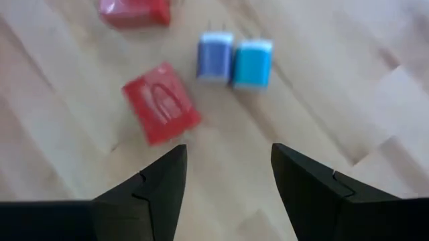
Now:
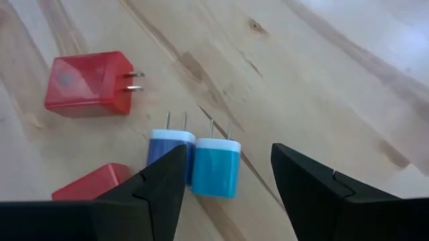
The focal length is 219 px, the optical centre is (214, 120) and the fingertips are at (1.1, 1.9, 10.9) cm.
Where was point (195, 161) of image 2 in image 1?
[236, 60]
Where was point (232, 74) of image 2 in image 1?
out of view
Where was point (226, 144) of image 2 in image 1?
[261, 46]
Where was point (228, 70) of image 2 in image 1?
out of view
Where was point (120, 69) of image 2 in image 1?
out of view
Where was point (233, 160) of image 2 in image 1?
[266, 60]
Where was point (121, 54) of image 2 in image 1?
out of view
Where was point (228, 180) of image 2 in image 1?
[263, 73]
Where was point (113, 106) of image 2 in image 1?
[160, 16]
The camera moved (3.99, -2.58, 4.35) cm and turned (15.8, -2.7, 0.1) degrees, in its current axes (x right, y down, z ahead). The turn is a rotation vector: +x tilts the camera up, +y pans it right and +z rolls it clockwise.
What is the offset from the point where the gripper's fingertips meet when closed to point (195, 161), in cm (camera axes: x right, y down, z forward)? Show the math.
Same point in image 1: (236, 60)
Lens distortion: small
Corrected for the turn = (236, 60) rotated by (-15.8, 2.7, -0.1) degrees = (246, 122)
Parallax in x = 246 - 195 = 51 px
Pixels from centre = 246 - 214 = 32 px
Depth = (focal length * move right - pixels from centre * move ahead) / parallax = (219 * 3.99 - 32 * 4.35) / 51 = (873.81 - 139.2) / 51 = 734.61 / 51 = 14.4 cm
Right of the camera = (x - centre x) * depth / focal length = (195 - 214) * 14.4 / 219 = -1.2 cm
Down from the camera = (y - centre y) * depth / focal length = (161 - 120) * 14.4 / 219 = 2.7 cm
From the fingertips = (right, down, depth) - fingertips = (-1.2, 2.7, 14.4) - (1.1, 1.9, 10.9) = (-2.3, 0.8, 3.5) cm
Would closing now pinch that exact spot? no
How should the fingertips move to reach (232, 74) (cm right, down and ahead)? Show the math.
Same point in image 1: out of view, so can't triangulate
Depth by eye ≈ 18.2 cm
Right of the camera = (x - centre x) * depth / focal length = (232 - 214) * 18.2 / 219 = 1.5 cm
Down from the camera = (y - centre y) * depth / focal length = (74 - 120) * 18.2 / 219 = -3.8 cm
From the fingertips = (right, down, depth) - fingertips = (1.5, -3.8, 18.2) - (1.1, 1.9, 10.9) = (0.4, -5.7, 7.3) cm
Would closing now pinch that exact spot? no
